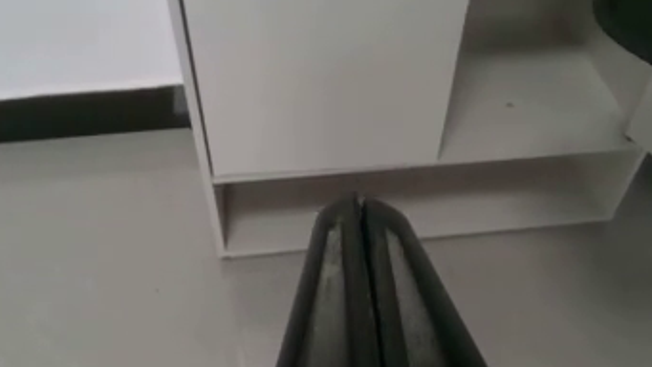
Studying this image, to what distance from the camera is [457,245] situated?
33.27 inches

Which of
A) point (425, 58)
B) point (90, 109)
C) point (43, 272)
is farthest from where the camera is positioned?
point (90, 109)

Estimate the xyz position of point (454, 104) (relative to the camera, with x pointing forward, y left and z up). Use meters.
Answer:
(0.805, -0.158, 0.098)

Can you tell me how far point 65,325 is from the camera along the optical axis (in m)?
0.738

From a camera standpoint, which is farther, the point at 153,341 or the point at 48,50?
the point at 48,50

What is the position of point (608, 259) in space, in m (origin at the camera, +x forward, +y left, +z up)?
(0.834, -0.373, -0.101)

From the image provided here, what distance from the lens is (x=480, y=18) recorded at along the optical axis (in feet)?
3.006

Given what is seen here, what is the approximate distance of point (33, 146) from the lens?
37.18 inches

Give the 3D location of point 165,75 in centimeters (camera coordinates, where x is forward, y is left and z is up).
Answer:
(92.7, 23.7, 15.7)

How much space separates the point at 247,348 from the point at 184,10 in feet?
1.261

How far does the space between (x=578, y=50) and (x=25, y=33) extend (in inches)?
29.46

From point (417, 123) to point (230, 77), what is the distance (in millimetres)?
209

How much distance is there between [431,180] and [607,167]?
22.8 centimetres

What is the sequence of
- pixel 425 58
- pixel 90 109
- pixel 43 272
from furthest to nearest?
pixel 90 109 > pixel 43 272 > pixel 425 58

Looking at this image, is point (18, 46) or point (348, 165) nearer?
point (348, 165)

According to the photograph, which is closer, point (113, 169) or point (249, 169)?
point (249, 169)

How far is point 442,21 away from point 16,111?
0.650 meters

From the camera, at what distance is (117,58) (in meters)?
0.902

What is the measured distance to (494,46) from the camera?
2.894ft

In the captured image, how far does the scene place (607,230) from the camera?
86.9cm

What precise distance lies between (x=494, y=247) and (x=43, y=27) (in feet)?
2.220

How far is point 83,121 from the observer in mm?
949

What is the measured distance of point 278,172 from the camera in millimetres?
710
